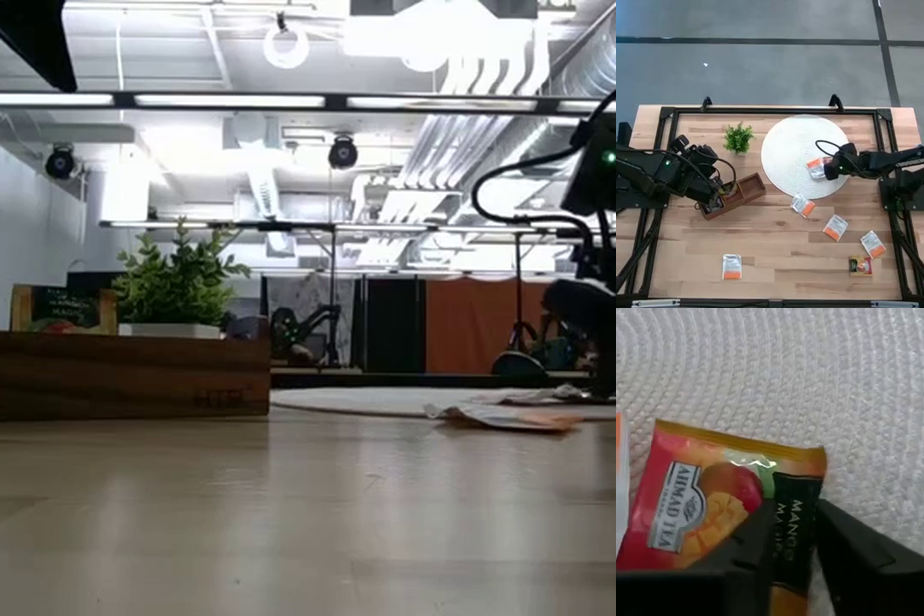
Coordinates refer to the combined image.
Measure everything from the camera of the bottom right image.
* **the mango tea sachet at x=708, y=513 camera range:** 9.5cm
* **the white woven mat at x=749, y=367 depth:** 12.4cm
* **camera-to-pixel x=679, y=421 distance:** 12.0cm
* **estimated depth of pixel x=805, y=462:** 10.0cm
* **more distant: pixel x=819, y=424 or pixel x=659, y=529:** Pixel x=819, y=424
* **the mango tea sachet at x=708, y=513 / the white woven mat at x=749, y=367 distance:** 6.8cm
